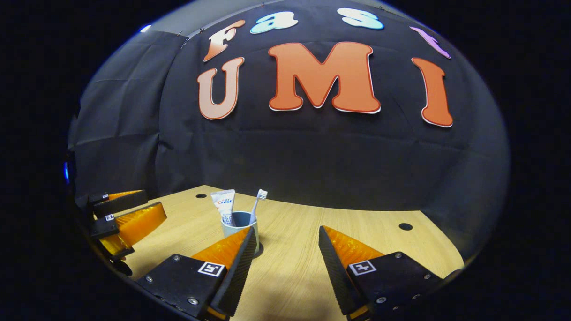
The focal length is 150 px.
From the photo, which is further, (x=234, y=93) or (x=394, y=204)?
(x=234, y=93)

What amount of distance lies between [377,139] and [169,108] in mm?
905

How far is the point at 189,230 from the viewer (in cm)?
30.5

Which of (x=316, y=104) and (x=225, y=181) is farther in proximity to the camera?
(x=225, y=181)

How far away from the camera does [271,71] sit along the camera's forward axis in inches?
16.78

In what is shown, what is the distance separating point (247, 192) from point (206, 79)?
0.653 m

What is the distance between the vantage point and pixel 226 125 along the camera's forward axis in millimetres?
557

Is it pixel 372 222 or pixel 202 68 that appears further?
pixel 202 68

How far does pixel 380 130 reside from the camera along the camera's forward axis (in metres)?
0.364

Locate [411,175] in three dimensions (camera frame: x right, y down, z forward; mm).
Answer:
(409, 51, 354)

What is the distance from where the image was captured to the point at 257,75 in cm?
45.1

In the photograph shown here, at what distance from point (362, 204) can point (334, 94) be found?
1.364 ft

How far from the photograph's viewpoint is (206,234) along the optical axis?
306 millimetres

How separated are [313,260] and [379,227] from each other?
0.788 feet

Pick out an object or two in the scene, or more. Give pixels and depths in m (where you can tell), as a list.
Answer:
- cup (237, 221)
- toothpaste (224, 203)
- desktop (359, 227): 0.355 m

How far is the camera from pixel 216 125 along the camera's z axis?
57.6 centimetres

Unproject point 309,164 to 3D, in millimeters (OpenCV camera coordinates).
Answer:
(76, 13, 468)

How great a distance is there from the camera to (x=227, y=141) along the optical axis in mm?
572
